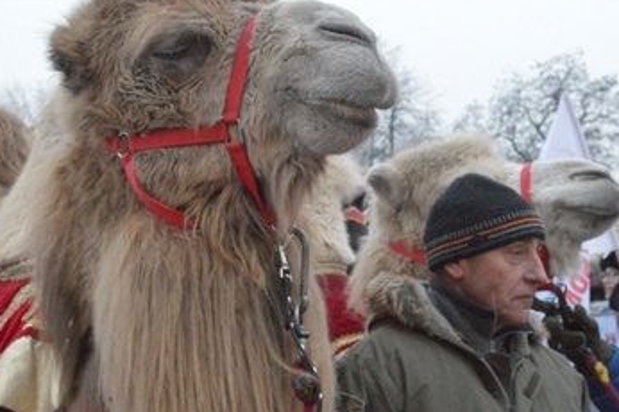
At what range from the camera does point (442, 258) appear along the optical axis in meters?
2.70

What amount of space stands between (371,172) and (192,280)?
237 cm

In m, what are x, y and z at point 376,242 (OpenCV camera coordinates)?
(0.29, 0.16, 4.27)

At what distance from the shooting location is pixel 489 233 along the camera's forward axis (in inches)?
103

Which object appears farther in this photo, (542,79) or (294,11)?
(542,79)

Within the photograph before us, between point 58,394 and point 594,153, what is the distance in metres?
26.6

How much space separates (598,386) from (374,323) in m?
1.15

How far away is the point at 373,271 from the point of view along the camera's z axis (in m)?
4.11

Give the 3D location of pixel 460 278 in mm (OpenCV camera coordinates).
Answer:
(421, 202, 2702)

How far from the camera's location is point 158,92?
2.31 m

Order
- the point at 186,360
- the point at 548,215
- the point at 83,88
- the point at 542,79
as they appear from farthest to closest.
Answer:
the point at 542,79, the point at 548,215, the point at 83,88, the point at 186,360

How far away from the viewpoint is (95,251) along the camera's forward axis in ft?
7.60

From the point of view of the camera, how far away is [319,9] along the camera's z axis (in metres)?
2.26

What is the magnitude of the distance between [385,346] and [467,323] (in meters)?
0.25

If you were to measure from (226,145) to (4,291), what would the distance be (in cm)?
121

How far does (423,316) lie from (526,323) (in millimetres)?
338

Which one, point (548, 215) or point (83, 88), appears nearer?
point (83, 88)

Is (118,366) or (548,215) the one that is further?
(548,215)

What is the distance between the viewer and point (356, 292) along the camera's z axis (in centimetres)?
394

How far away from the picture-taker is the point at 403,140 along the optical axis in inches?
1214

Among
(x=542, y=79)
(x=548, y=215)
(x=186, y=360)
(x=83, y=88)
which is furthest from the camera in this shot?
(x=542, y=79)

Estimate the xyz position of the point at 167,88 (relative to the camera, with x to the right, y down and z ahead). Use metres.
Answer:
(-0.33, -0.27, 2.31)

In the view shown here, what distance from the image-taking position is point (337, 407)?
2.39m
